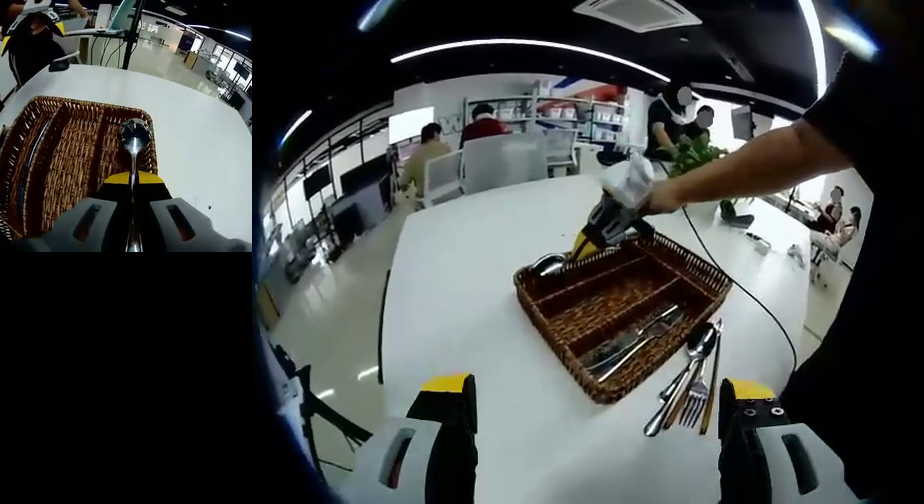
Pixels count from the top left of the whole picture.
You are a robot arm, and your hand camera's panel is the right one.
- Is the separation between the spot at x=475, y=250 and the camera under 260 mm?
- No.
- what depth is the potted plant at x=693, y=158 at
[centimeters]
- Somewhere near 67.2 cm.
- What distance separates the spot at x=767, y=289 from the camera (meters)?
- Close to 0.469 m.
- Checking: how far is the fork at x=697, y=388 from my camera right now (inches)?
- That's 10.4 in.
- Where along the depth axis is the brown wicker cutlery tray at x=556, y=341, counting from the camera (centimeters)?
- The camera is 26.7 cm from the brown wicker cutlery tray at x=556, y=341.
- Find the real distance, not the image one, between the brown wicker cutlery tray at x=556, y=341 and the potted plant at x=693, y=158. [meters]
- Looks like 0.752 m.
